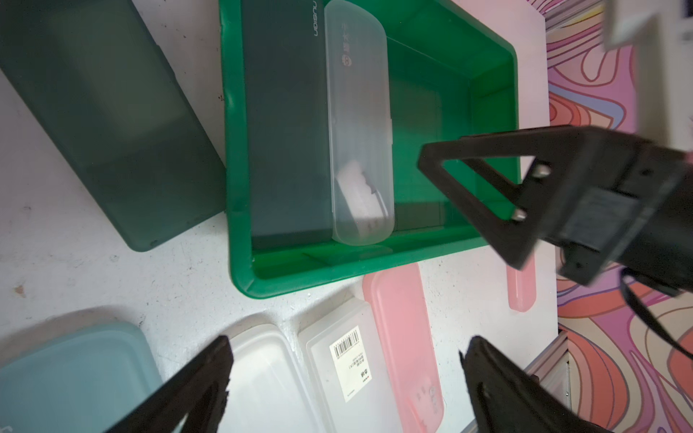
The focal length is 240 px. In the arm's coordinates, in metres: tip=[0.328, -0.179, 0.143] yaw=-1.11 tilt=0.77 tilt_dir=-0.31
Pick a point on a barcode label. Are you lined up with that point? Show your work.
Barcode label: pixel (350, 340)
Where the gripper would land, going straight down: (261, 285)
Offset right in the picture ≈ 0.074 m
Offset up in the picture ≈ -0.053 m
Picture right, in the arm's axes = (cos(yaw), sin(yaw)) = (cos(-1.11), sin(-1.11)) = (0.445, -0.896)
Picture up, in the arm's axes = (-sin(yaw), cos(yaw)) = (0.896, 0.445)
Move = offset right × picture right + offset up × picture up = 0.074 × (0.445, -0.896) + (-0.053) × (0.896, 0.445) = (-0.015, -0.090) m
Goal = tip + move = (0.328, -0.179) + (-0.015, -0.090) = (0.313, -0.269) m
Distance to move = √((-0.015)² + (-0.090)²) = 0.091 m
Lined up (within 0.02 m)? 0.091 ≥ 0.02, so no
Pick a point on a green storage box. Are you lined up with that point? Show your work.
Green storage box: pixel (453, 64)
Where the gripper would land, going straight down: (261, 285)
Offset right in the picture ≈ 0.252 m
Offset up in the picture ≈ 0.256 m
Picture right, in the arm's axes = (cos(yaw), sin(yaw)) = (cos(-1.11), sin(-1.11)) = (0.445, -0.896)
Picture up, in the arm's axes = (-sin(yaw), cos(yaw)) = (0.896, 0.445)
Move = offset right × picture right + offset up × picture up = 0.252 × (0.445, -0.896) + 0.256 × (0.896, 0.445) = (0.342, -0.112) m
Goal = tip + move = (0.328, -0.179) + (0.342, -0.112) = (0.670, -0.291) m
Distance to move = √(0.342² + (-0.112)²) = 0.360 m
Lined up (within 0.02 m)? 0.360 ≥ 0.02, so no
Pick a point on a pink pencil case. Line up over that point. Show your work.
Pink pencil case: pixel (393, 289)
Where the gripper would land, going straight down: (261, 285)
Offset right in the picture ≈ 0.140 m
Offset up in the picture ≈ -0.020 m
Picture right, in the arm's axes = (cos(yaw), sin(yaw)) = (cos(-1.11), sin(-1.11)) = (0.445, -0.896)
Picture up, in the arm's axes = (-sin(yaw), cos(yaw)) = (0.896, 0.445)
Move = offset right × picture right + offset up × picture up = 0.140 × (0.445, -0.896) + (-0.020) × (0.896, 0.445) = (0.044, -0.134) m
Goal = tip + move = (0.328, -0.179) + (0.044, -0.134) = (0.372, -0.313) m
Distance to move = √(0.044² + (-0.134)²) = 0.141 m
Already lined up (within 0.02 m)? 0.141 ≥ 0.02, so no
